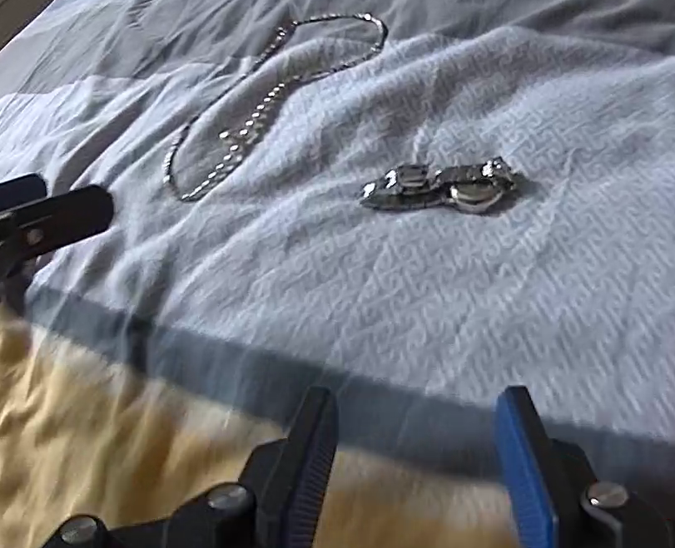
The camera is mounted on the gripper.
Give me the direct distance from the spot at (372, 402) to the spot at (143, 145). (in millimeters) 218
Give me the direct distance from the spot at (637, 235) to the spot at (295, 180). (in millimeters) 143
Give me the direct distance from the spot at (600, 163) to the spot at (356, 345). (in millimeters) 114
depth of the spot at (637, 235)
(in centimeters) 15.3
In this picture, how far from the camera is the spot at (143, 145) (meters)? 0.288
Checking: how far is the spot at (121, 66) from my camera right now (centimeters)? 38.1
